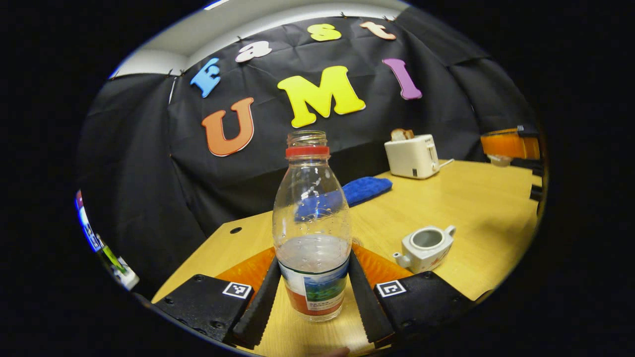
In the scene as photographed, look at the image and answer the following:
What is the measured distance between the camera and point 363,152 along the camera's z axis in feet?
2.142

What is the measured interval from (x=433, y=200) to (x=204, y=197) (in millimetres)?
910

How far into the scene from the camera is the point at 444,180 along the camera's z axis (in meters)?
0.408

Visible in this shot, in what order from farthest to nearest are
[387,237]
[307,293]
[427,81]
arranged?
[427,81] > [387,237] > [307,293]

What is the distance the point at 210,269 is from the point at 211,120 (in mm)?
723

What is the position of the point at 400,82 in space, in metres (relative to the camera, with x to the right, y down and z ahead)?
(0.411, -0.548, 0.541)

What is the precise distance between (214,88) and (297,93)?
1.657ft

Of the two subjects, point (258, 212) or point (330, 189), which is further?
point (258, 212)

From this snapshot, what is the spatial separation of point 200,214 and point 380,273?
82.9 cm

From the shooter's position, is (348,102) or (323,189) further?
(348,102)

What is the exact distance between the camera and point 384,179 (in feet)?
1.714

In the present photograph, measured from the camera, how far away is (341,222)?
104 mm

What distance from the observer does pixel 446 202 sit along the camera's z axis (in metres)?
0.295

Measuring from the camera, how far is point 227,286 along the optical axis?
0.200 ft

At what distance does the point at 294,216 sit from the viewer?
3.88 inches

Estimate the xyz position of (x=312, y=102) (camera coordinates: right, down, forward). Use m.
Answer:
(-0.019, -0.385, 0.609)

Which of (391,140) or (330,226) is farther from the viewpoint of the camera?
(391,140)

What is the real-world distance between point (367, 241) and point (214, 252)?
43.2cm

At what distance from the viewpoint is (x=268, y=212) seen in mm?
636

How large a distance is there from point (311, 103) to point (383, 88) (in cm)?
35.8

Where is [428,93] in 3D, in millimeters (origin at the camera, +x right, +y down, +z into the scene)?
(583, -511, 536)

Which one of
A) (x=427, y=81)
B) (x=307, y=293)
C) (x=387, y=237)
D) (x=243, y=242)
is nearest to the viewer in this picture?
(x=307, y=293)

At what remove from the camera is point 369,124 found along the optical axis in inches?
24.49
